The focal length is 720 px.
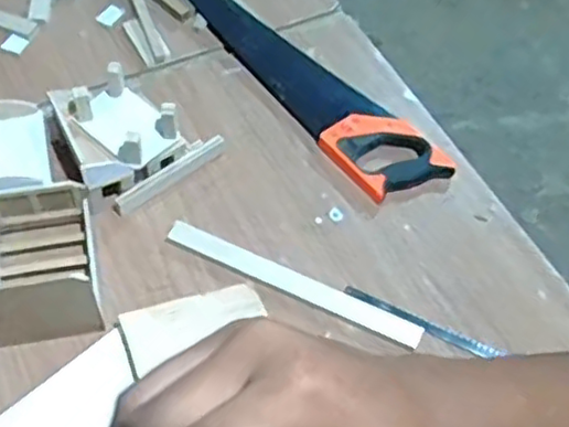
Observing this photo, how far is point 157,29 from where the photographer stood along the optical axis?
1.036 meters

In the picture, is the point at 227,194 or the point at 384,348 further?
the point at 227,194

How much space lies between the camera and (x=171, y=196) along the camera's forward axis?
35.49 inches

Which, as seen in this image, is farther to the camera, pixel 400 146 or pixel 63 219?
pixel 400 146

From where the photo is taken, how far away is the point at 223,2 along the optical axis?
3.470ft

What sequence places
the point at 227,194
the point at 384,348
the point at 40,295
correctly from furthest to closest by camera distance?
the point at 227,194
the point at 384,348
the point at 40,295

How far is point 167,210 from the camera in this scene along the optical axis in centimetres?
88.7

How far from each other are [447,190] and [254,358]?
73.9cm

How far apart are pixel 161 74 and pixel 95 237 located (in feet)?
0.957

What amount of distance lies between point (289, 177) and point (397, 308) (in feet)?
0.730

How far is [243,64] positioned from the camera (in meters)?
1.017

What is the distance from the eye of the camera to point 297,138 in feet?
3.148

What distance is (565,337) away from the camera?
84.4 cm

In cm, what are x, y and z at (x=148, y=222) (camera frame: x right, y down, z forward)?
(-16.8, 1.1, 87.1)

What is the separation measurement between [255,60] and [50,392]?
21.15 inches

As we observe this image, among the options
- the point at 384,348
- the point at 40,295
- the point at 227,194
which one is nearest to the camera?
the point at 40,295

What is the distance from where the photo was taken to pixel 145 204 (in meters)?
0.889

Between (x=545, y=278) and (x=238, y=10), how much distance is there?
0.561 meters

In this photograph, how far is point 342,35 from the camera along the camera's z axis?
3.481ft

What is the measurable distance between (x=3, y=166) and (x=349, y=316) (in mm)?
450

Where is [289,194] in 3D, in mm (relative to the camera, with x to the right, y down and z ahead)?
(5, -23, 917)

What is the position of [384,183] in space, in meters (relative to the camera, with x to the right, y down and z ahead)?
(0.122, -0.036, 0.908)

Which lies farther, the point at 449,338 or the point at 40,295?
the point at 449,338
